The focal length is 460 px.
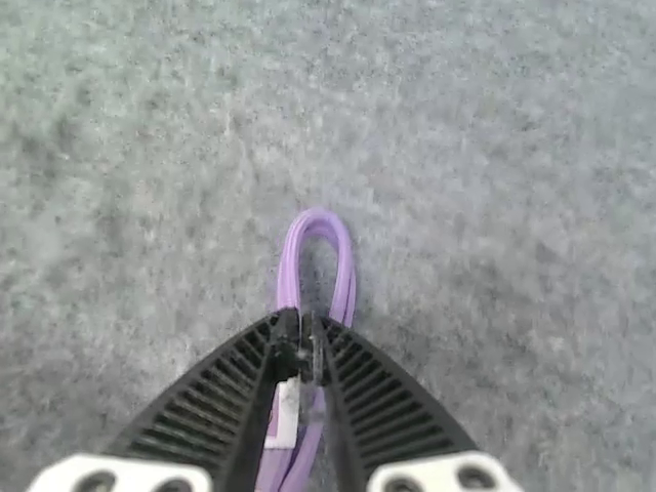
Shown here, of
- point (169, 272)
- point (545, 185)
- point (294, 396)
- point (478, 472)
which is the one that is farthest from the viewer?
point (545, 185)

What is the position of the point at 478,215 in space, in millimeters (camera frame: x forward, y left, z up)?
(191, -58, 13)

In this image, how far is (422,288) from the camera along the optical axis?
17.5 centimetres

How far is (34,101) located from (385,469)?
0.187m

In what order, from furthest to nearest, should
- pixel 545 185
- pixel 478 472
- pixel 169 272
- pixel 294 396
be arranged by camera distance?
pixel 545 185 → pixel 169 272 → pixel 294 396 → pixel 478 472

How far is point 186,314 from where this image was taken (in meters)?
0.159

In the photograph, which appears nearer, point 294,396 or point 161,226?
point 294,396

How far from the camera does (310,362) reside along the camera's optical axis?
0.118m

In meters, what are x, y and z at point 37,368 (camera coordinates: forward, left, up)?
(0.146, 0.095, -0.038)

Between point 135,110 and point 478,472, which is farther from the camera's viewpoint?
point 135,110

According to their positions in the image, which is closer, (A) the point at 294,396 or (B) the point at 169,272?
(A) the point at 294,396

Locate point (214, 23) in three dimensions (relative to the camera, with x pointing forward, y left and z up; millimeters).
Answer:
(206, 54, 99)

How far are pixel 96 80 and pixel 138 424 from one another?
15.6 cm

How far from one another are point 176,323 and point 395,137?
115 millimetres

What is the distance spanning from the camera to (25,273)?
0.511 ft

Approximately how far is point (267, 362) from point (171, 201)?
89 mm

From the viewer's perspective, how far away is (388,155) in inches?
7.66

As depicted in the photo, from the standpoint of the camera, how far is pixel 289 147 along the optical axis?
0.189m

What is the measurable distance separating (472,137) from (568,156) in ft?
0.148

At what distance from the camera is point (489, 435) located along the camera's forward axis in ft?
0.523

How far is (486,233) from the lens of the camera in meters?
0.188

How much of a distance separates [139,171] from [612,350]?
19.2cm

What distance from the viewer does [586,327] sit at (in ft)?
0.588
